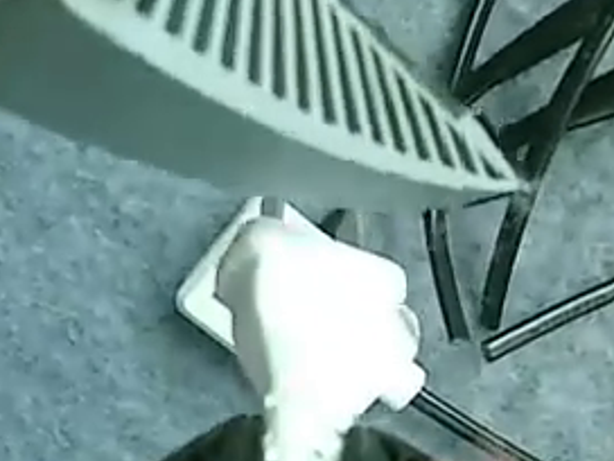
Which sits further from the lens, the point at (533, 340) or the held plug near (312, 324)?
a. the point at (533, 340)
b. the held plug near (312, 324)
a. the point at (533, 340)
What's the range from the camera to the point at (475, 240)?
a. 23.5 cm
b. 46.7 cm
a. 23.5 cm
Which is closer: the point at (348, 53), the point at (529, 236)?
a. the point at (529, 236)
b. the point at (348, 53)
b. the point at (348, 53)
